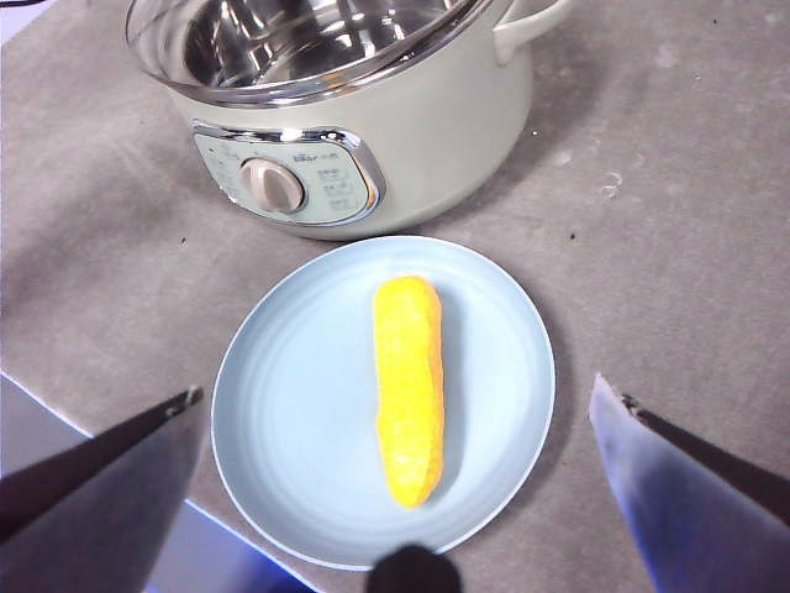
Holding the gripper still, which way must the lid be shifted, left or right as the camera sees it, to end up at the gripper?
right
If a scanner moves across this frame right to left, which of the yellow corn or the lid gets scanned earlier?
the yellow corn
After turning the picture upside down, would the lid end up nearer the top edge than the yellow corn?
no
